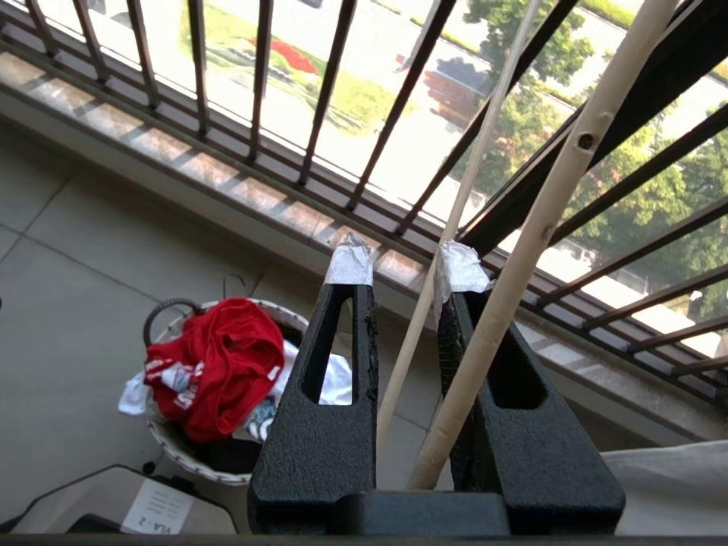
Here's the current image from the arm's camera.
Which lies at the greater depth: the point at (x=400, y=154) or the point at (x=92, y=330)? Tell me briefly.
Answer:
The point at (x=92, y=330) sits farther back.
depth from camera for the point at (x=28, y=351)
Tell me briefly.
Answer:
119.2 centimetres from the camera.
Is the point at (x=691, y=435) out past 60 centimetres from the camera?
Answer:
Yep
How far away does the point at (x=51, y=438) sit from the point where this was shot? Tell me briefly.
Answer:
114.8 centimetres, roughly.
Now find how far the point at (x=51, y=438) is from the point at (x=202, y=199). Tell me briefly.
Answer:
Roughly 66.7 centimetres in a straight line.
